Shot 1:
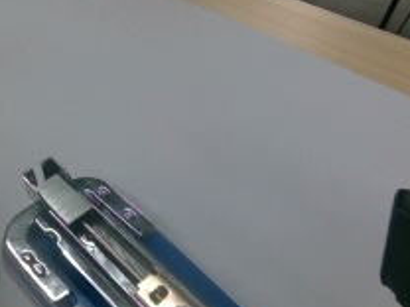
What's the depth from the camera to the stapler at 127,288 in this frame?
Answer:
Roughly 14.2 centimeters
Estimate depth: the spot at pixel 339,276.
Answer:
Roughly 18.5 centimeters
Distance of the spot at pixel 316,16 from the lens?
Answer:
Roughly 38.3 centimeters
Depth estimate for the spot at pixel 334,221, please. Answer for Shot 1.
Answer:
Roughly 20.5 centimeters
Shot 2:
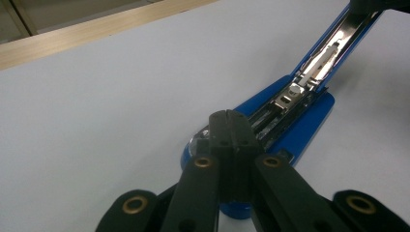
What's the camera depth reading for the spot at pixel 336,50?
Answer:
Roughly 15.8 centimeters
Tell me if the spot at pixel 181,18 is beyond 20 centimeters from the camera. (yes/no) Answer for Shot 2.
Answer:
Yes
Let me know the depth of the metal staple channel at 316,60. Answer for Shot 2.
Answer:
Roughly 16.0 centimeters
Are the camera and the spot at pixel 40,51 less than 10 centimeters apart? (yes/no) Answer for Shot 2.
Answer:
No
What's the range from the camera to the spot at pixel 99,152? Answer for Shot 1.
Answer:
Roughly 22.7 centimeters
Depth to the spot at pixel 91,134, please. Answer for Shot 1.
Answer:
Roughly 23.7 centimeters
